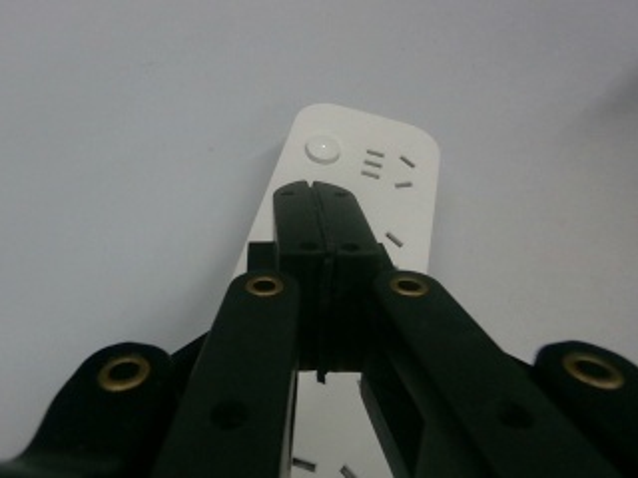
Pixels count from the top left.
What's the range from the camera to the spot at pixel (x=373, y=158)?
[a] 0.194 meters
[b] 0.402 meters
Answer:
a
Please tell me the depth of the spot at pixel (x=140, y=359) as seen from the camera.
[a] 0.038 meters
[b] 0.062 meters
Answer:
b
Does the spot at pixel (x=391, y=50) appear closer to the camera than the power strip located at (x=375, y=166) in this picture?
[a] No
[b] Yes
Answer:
a
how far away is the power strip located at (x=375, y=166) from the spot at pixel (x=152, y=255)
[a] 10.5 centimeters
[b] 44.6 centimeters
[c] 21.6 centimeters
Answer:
a
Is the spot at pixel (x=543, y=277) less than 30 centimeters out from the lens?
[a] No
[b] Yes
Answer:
b
